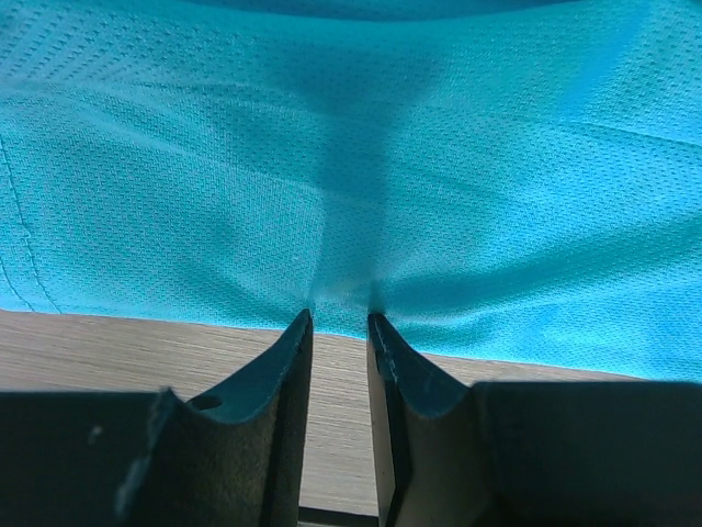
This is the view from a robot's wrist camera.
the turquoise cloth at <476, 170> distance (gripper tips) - 7 cm
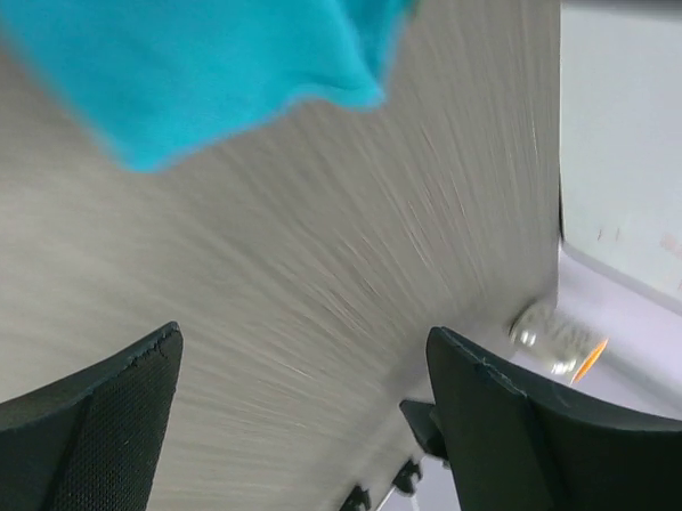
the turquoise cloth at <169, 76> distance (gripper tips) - 12 cm
